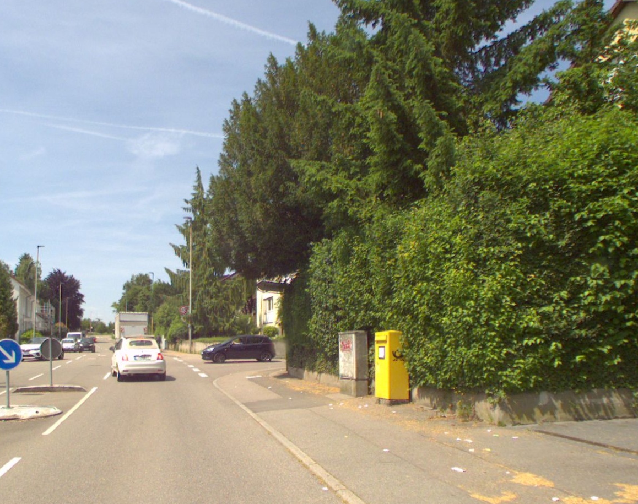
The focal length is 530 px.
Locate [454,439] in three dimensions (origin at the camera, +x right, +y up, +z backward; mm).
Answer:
(1635, -2354, -7185)

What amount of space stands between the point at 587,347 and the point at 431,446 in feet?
9.53

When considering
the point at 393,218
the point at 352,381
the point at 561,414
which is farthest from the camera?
the point at 352,381

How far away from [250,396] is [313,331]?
7.60 feet

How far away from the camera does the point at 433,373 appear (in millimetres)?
9351

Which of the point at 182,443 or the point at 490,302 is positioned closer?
the point at 182,443

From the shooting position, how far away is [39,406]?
9087mm

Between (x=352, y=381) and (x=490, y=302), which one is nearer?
(x=490, y=302)

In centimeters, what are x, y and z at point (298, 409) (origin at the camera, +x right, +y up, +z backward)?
(-40, -286, -987)

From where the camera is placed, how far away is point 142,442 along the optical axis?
6857 mm

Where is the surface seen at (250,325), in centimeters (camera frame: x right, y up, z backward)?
(-540, -559, -4164)

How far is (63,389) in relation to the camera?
1296cm

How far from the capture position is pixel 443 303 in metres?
8.90

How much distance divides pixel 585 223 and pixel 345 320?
17.0ft

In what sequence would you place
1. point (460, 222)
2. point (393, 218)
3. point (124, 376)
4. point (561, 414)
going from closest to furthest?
point (561, 414) < point (460, 222) < point (393, 218) < point (124, 376)

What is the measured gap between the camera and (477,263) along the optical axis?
8.68 metres

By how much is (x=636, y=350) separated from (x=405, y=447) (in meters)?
3.77

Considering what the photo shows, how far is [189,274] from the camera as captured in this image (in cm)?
4468

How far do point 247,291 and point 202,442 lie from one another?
35.0m

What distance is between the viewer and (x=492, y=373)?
8233 millimetres

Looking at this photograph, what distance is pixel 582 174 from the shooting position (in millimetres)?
8839

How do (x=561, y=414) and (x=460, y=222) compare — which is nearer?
(x=561, y=414)

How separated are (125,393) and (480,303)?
28.5 ft
